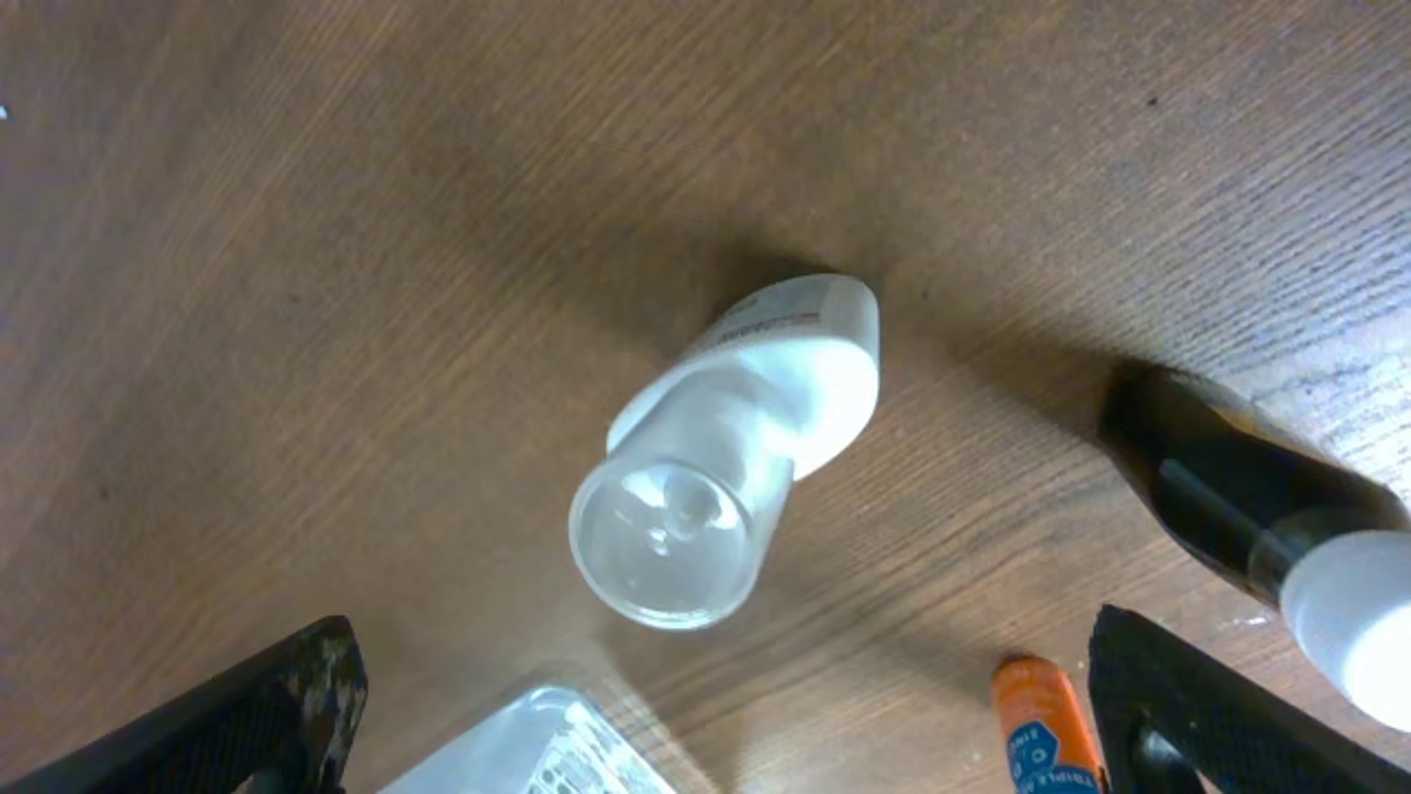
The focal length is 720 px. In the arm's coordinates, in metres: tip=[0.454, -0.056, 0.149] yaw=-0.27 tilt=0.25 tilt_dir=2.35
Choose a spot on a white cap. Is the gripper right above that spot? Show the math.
White cap: pixel (1345, 598)
Going straight down, the gripper lands at: (719, 598)
Gap right in the picture ≈ 0.104 m
Gap up in the picture ≈ -0.009 m
Picture right, in the arm's axes = (cos(yaw), sin(yaw)) = (cos(-0.27), sin(-0.27)) = (0.964, -0.267)
Picture up, in the arm's axes = (-sin(yaw), cos(yaw)) = (0.267, 0.964)
Move = gap right × picture right + gap up × picture up = 0.104 × (0.964, -0.267) + (-0.009) × (0.267, 0.964) = (0.098, -0.036) m
Goal = tip + move = (0.454, -0.056) + (0.098, -0.036) = (0.552, -0.092) m
Length of the move = √(0.098² + (-0.036)²) = 0.104 m
Lined up (within 0.02 m)? 0.104 ≥ 0.02, so no
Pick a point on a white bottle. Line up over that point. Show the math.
White bottle: pixel (757, 409)
Going straight down, the gripper lands at: (719, 598)
Gap right in the picture ≈ 0.001 m
Gap up in the picture ≈ 0.021 m
Picture right, in the arm's axes = (cos(yaw), sin(yaw)) = (cos(-0.27), sin(-0.27)) = (0.964, -0.267)
Picture up, in the arm's axes = (-sin(yaw), cos(yaw)) = (0.267, 0.964)
Move = gap right × picture right + gap up × picture up = 0.001 × (0.964, -0.267) + 0.021 × (0.267, 0.964) = (0.007, 0.020) m
Goal = tip + move = (0.454, -0.056) + (0.007, 0.020) = (0.461, -0.036) m
Length of the move = √(0.007² + 0.020²) = 0.021 m
Already lined up (within 0.02 m)? 0.021 ≥ 0.02, so no
